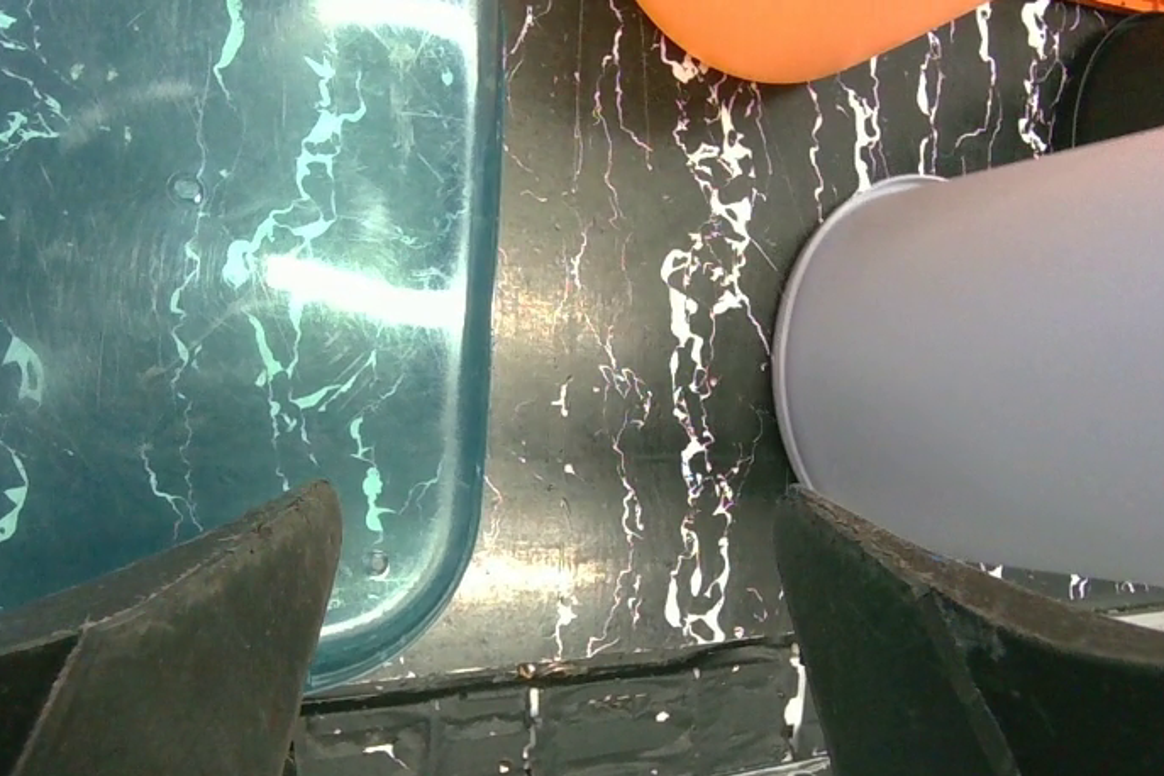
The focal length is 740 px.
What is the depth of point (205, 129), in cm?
30.4
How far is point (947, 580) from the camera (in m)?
0.095
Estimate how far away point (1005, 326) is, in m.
0.306
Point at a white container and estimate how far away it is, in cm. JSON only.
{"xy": [1036, 346], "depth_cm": 29.5}
